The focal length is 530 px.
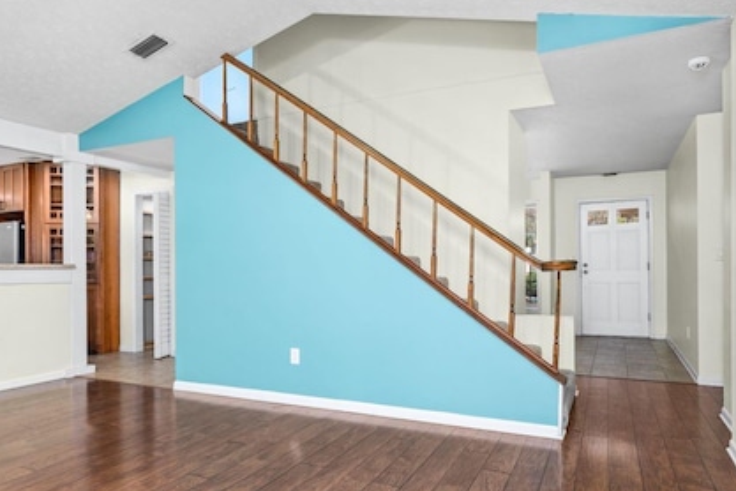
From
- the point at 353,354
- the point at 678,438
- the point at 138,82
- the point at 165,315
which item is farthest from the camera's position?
the point at 165,315

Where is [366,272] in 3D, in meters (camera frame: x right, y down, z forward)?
(-0.01, 0.19, 3.59)

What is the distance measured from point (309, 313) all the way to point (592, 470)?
206 cm

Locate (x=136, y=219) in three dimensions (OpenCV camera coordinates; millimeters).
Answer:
(-2691, -294, 6162)

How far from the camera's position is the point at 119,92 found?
4389mm

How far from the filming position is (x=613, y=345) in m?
6.28

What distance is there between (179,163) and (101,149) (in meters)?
0.98

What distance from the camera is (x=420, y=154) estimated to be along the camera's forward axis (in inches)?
174

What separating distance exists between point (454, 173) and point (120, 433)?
3.02 m

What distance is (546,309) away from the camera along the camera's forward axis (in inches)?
226

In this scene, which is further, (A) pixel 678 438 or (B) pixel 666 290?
(B) pixel 666 290

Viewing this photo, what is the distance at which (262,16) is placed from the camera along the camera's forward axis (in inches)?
151

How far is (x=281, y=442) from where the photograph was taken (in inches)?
118

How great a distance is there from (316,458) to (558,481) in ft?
3.93

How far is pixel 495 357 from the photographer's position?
10.4 feet

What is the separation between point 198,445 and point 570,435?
215cm

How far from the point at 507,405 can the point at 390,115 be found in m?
2.60

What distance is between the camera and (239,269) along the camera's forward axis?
4085mm

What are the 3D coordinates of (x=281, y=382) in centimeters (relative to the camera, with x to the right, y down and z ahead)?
(-64, 101, 389)

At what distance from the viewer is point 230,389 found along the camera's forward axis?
407 centimetres

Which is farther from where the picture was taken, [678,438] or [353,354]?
[353,354]

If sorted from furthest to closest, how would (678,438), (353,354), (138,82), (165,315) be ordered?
1. (165,315)
2. (138,82)
3. (353,354)
4. (678,438)

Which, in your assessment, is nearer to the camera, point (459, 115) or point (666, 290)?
point (459, 115)
